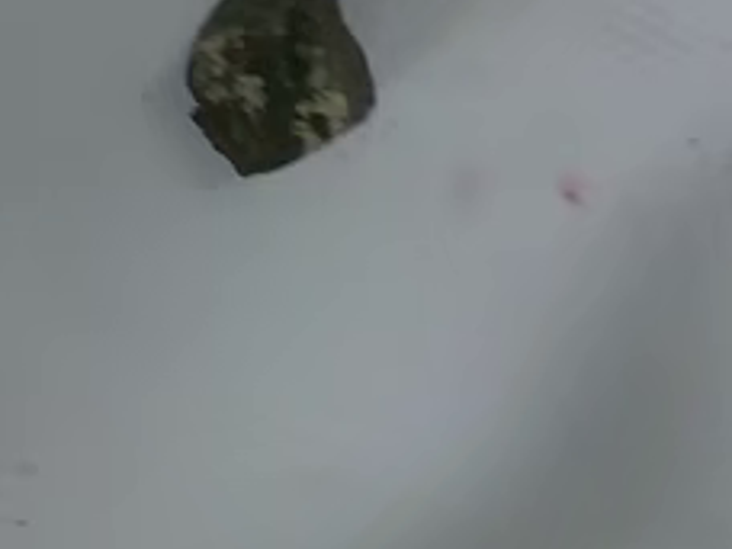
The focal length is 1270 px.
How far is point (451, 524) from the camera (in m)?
0.183
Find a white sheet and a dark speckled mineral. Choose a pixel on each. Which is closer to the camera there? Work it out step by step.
White sheet: at (476, 508), depth ≈ 18.2 cm
Dark speckled mineral: at (277, 65), depth ≈ 13.8 cm
Comparison: 13.8 < 18.2
Answer: dark speckled mineral
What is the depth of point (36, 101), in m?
0.159
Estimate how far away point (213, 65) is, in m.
0.140
